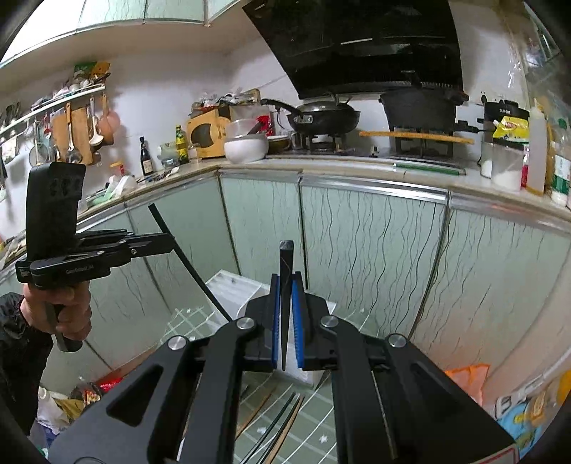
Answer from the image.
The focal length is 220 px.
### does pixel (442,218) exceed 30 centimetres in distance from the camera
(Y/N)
Y

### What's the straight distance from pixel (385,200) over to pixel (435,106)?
approximately 38.8 centimetres

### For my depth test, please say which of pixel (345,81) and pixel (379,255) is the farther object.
pixel (345,81)

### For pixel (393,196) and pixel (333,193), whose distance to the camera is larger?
pixel (333,193)

